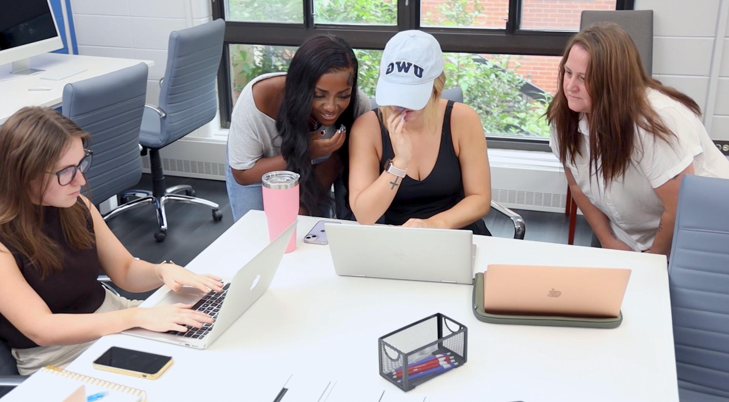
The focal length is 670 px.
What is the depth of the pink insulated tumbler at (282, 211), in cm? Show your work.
Opposite edges: (285, 170), (285, 253)
Physical span across the view: about 21.4 cm
Apparent span = 253 - 170 = 83 px
Depth = focal length * physical span / apparent span = 670 * 21.4 / 83 = 172.7 cm
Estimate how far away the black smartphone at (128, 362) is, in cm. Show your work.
Opposite edges: (98, 357), (167, 369)
Physical span across the view: about 13.7 cm
Apparent span = sqrt((167 - 98)^2 + (369 - 357)^2) = 70 px
Depth = focal length * physical span / apparent span = 670 * 13.7 / 70 = 131.1 cm
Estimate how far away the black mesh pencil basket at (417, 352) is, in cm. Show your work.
Opposite edges: (379, 370), (467, 331)
Physical span across the view: about 18.9 cm
Apparent span = sqrt((467 - 379)^2 + (370 - 331)^2) = 96 px
Depth = focal length * physical span / apparent span = 670 * 18.9 / 96 = 131.9 cm
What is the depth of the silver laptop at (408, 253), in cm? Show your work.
Opposite edges: (329, 249), (474, 257)
Physical span across the view: about 34.1 cm
Apparent span = sqrt((474 - 329)^2 + (257 - 249)^2) = 145 px
Depth = focal length * physical span / apparent span = 670 * 34.1 / 145 = 157.6 cm
